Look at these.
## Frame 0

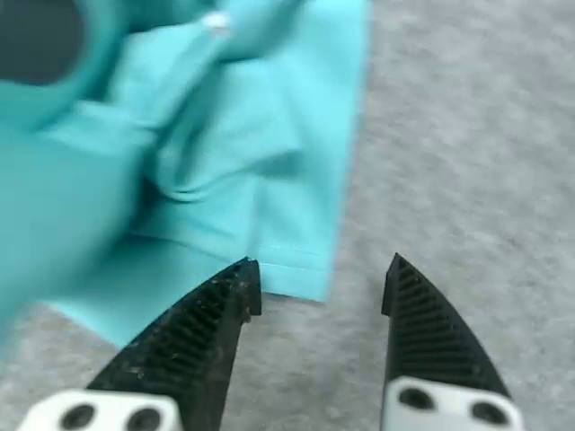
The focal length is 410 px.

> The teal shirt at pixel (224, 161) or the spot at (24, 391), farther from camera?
spot at (24, 391)
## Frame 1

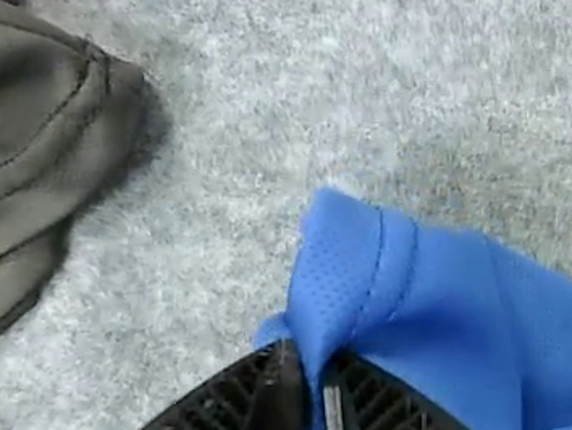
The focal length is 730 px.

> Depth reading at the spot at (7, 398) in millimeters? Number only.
188
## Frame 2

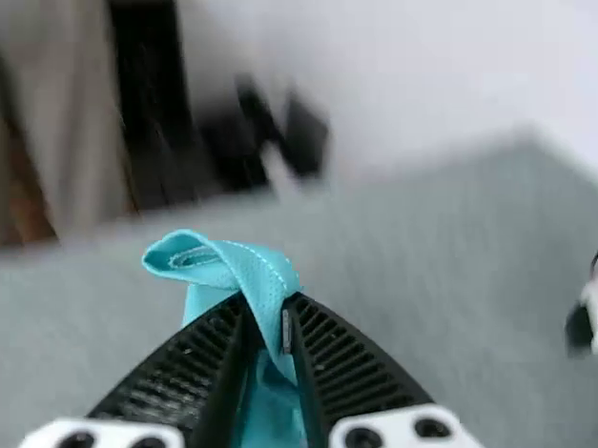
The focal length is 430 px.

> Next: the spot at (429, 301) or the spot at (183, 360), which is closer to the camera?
spot at (183, 360)
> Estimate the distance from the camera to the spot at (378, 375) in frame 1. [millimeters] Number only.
120
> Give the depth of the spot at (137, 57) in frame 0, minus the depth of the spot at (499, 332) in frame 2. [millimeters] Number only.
-308
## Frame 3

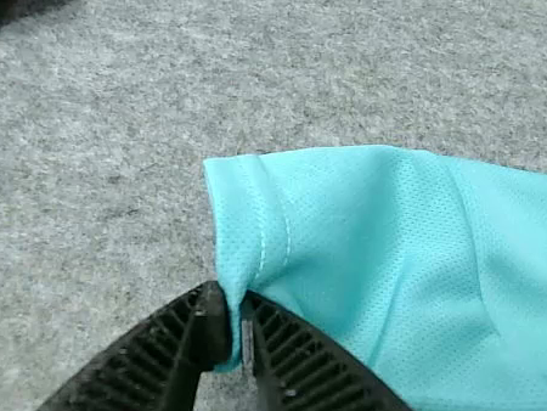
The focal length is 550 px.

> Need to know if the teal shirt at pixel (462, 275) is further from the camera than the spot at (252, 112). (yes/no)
No
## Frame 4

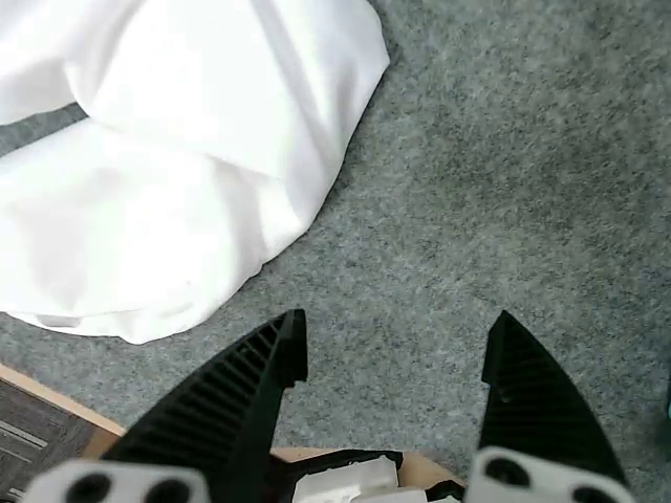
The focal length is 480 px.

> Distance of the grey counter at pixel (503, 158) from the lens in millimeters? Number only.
186
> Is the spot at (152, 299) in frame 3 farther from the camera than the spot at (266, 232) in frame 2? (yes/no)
No
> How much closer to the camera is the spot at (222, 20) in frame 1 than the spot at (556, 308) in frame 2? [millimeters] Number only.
254
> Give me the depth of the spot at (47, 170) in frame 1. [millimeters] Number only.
174
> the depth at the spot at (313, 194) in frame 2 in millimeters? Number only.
579
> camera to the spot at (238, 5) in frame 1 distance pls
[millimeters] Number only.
195
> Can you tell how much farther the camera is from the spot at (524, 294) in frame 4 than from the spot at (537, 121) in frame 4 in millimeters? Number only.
39
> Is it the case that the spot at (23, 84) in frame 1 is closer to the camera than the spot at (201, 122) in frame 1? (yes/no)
Yes
